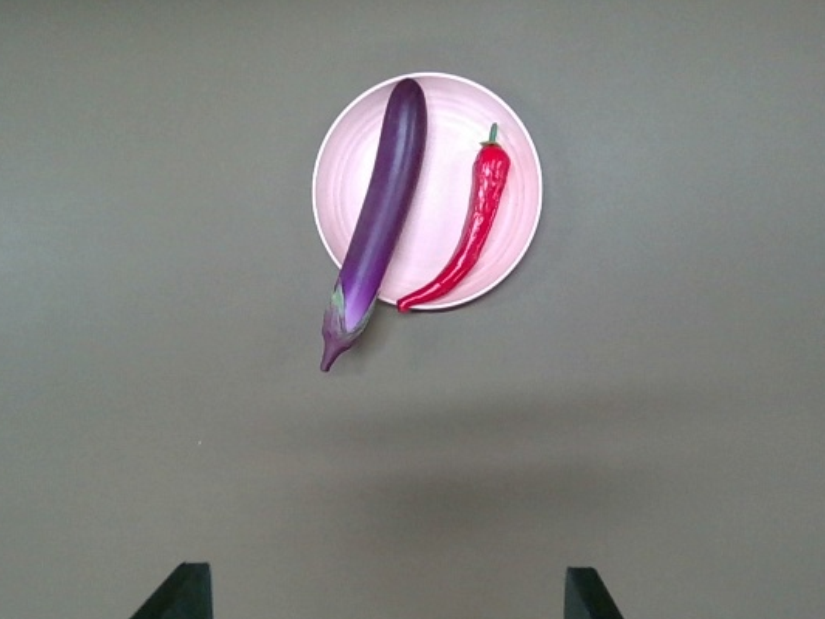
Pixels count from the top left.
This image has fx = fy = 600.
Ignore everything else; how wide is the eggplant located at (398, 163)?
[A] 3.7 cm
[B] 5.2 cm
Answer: [A] 3.7 cm
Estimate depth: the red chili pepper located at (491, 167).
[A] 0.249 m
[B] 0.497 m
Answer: [B] 0.497 m
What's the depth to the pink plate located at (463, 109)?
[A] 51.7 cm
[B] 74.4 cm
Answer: [A] 51.7 cm
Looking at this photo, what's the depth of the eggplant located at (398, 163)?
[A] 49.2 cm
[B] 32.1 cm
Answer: [A] 49.2 cm
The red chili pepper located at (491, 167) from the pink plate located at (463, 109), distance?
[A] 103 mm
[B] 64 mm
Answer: [B] 64 mm
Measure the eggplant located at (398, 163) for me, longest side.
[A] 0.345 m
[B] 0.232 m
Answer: [B] 0.232 m
